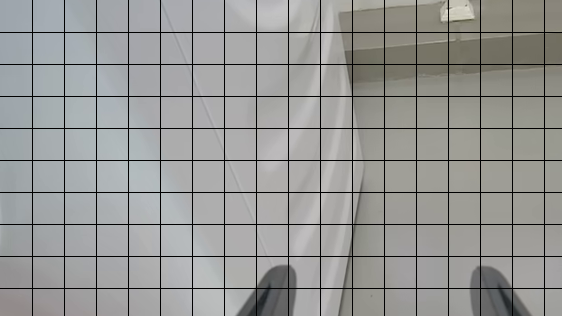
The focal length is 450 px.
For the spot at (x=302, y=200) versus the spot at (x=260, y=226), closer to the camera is the spot at (x=260, y=226).
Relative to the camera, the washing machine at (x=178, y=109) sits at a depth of 24.8 centimetres.
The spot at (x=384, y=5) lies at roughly 120.6 centimetres from the camera.
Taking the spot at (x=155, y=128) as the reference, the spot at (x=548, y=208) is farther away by 37.5 centimetres.
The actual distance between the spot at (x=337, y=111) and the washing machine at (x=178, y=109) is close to 38.2 centimetres.
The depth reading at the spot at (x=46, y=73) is 21.6 centimetres.
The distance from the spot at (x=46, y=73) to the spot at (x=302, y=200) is 25.1 centimetres.
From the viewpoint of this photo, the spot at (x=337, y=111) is 60.6 centimetres away.
